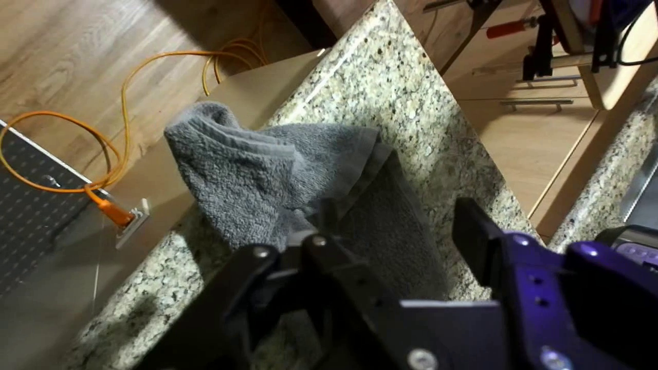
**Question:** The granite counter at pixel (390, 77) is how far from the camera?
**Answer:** 44.4 cm, roughly.

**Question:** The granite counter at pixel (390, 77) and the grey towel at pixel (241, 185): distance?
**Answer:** Roughly 23.9 cm in a straight line.

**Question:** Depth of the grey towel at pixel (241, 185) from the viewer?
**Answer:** Roughly 29.9 cm.

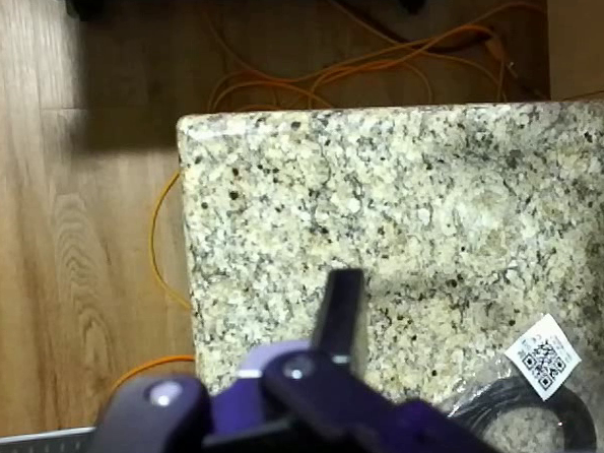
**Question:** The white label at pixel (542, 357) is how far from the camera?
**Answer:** 56.4 cm, roughly.

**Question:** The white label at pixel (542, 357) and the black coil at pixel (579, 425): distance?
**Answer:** Roughly 7.7 cm in a straight line.

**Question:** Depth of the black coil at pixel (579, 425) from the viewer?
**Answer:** Roughly 58.7 cm.

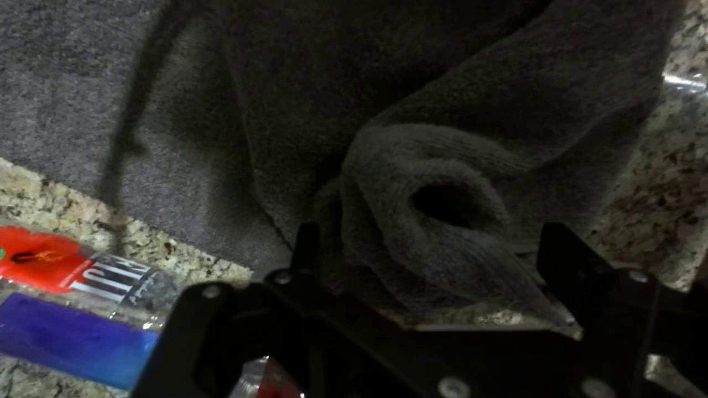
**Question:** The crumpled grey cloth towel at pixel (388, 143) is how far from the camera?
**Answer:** 18.9 cm, roughly.

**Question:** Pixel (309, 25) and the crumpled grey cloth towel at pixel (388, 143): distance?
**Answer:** Roughly 6.8 cm in a straight line.

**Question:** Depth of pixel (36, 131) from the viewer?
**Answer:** Roughly 24.2 cm.

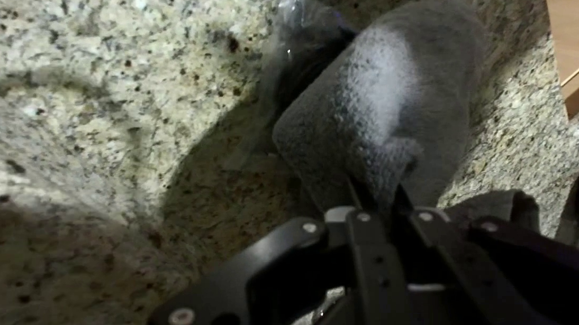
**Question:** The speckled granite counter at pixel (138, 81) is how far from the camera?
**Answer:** 32.2 cm, roughly.

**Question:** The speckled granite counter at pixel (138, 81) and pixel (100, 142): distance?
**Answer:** Roughly 6.2 cm in a straight line.

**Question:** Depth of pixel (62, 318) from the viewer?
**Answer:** Roughly 26.0 cm.

